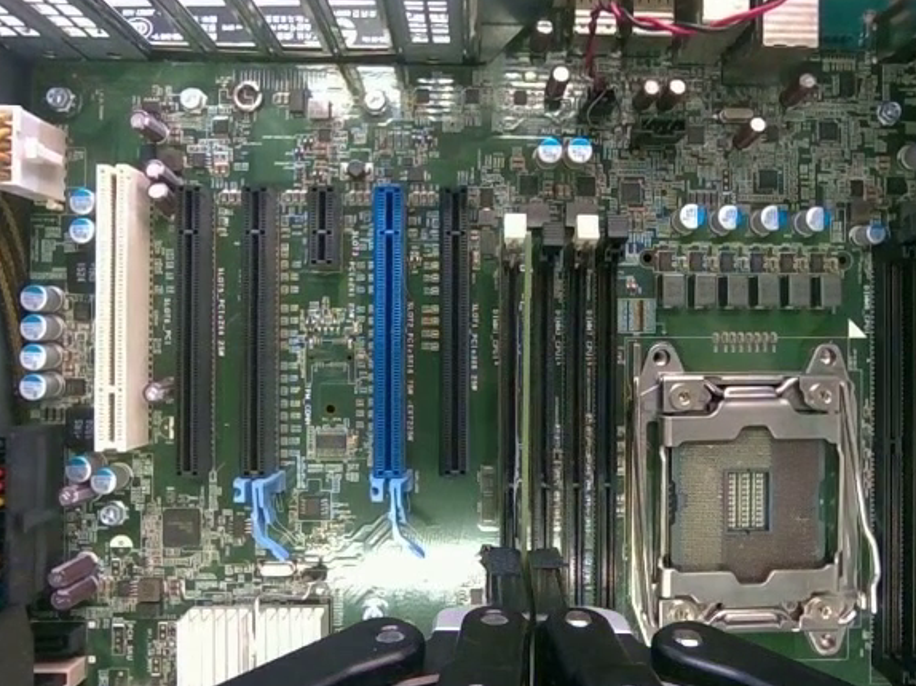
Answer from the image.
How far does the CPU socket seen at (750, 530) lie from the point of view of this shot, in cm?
~20.5 centimetres
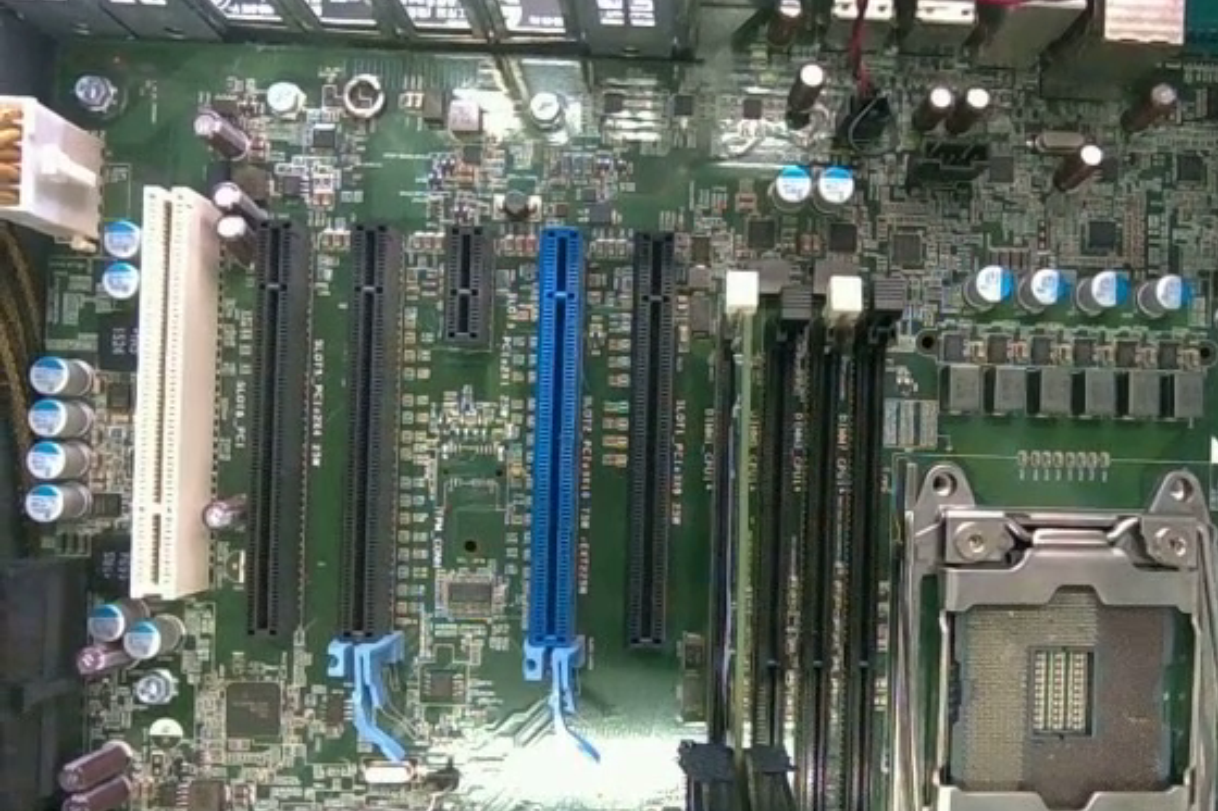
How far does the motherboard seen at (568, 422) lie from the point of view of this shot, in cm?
~19.0 centimetres
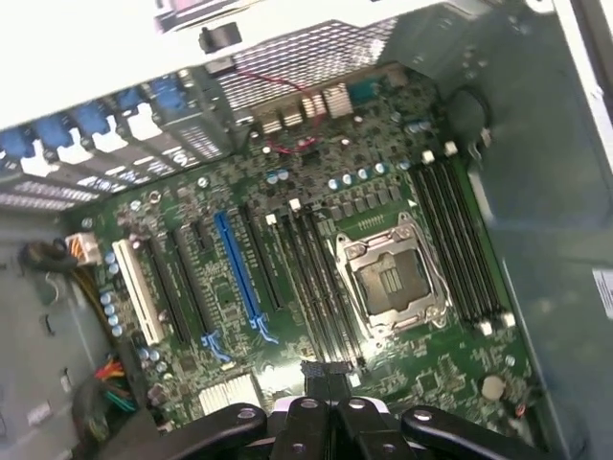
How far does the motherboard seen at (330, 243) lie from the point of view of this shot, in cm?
~31.7 centimetres
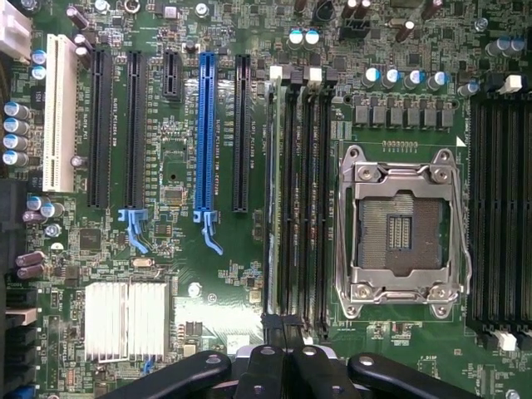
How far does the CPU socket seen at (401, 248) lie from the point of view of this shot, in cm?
~19.6 centimetres
